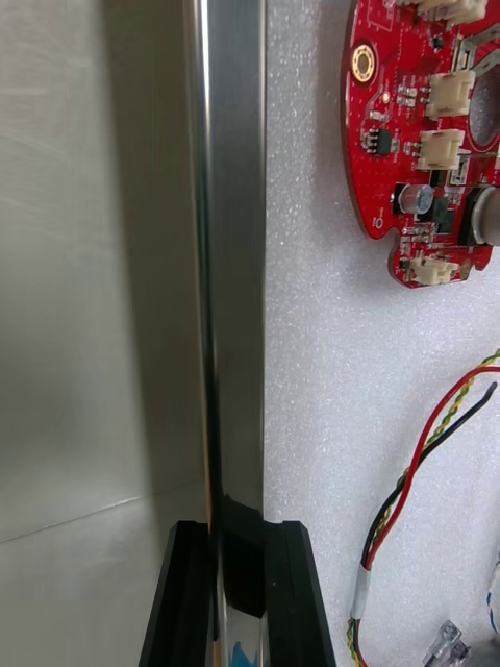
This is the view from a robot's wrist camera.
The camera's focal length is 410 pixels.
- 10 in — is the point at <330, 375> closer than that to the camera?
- Yes.
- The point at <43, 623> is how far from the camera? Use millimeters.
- 108 mm.
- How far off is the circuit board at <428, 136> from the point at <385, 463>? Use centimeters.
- 11.6 cm.
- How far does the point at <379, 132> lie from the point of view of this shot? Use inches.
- 4.2 in.
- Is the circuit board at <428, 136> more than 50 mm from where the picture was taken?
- Yes.
